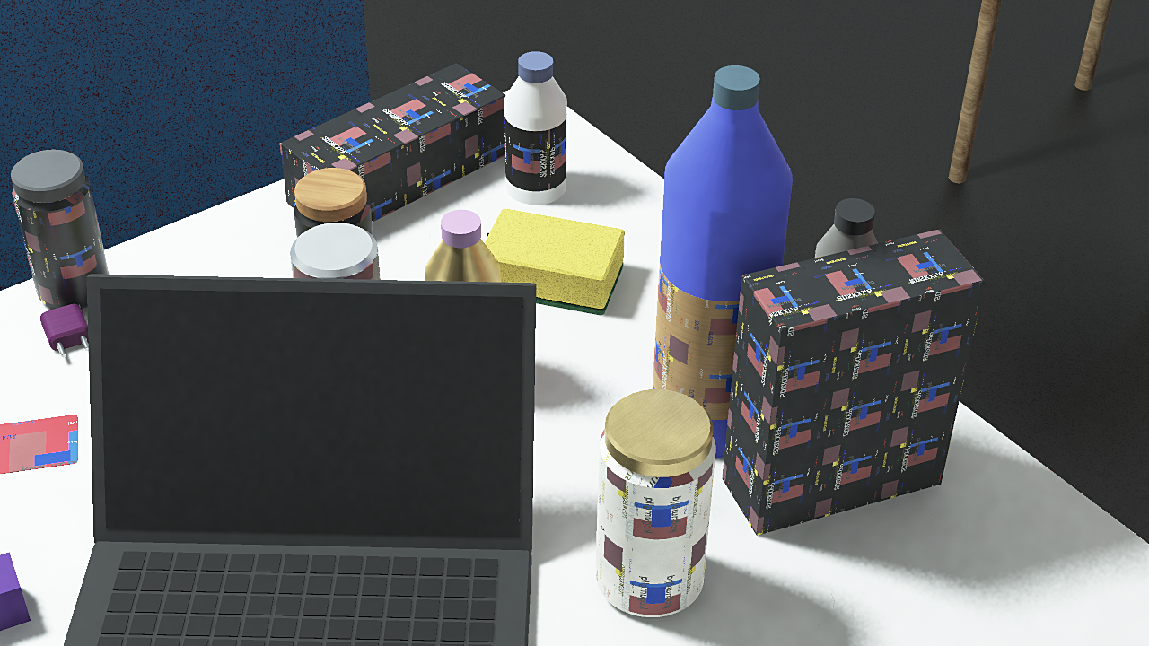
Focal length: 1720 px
In this image, which is closer: the plug located at (65, 327) or the bottle located at (716, 240)? Answer: The bottle
For this photo, is point (1058, 420) or the box located at (847, 378) closer to the camera? Answer: The box located at (847, 378)
Please determine whether point (976, 160) is closer to the camera than point (928, 474). Yes or no? Answer: No
what depth is point (345, 401) at Answer: 1.20 m
camera to point (25, 362) distance pls Answer: 1.38 m
Tell me the distance from the viewpoint to point (544, 286). Answer: 1.43 m
Taking depth into account, what's the distance between the plug located at (65, 327) and point (345, 401)? Answer: 0.31 m
Between point (25, 362) and the box located at (847, 378), how far is it? Answer: 0.66 m
